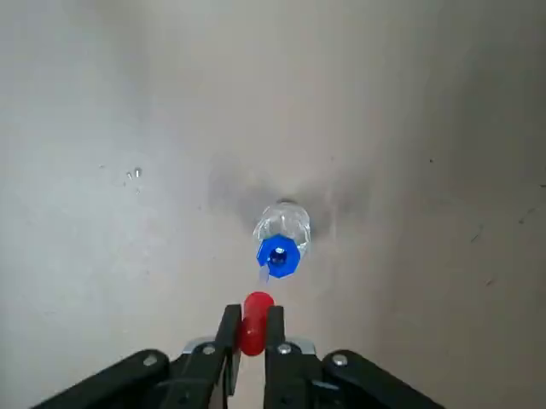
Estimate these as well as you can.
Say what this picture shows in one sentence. A black gripper holds a red-bulbed dropper near a small clear container with a blue rim on a pale surface.
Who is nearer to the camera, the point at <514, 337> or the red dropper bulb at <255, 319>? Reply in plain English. In the depth comparison of the point at <514, 337> and the red dropper bulb at <255, 319>, the closer one is the red dropper bulb at <255, 319>.
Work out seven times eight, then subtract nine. 47
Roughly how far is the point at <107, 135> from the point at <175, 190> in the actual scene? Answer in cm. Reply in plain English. distance from the point at <107, 135> to the point at <175, 190> is roughly 9.8 cm
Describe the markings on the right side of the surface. Scattered small dark specks
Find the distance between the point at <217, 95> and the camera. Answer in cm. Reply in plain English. Looking through the camera, the point at <217, 95> is about 35.4 cm away.
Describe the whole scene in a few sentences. A black two-fingered gripper reaches in from the bottom edge, holding a red rubber bulb with a translucent tip. Just beyond it, a small clear container with a blue rim stands on a plain greyish surface. A few droplets and dark specks are scattered on that surface.
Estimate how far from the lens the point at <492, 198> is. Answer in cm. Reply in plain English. From the lens, the point at <492, 198> is about 34.8 cm away.
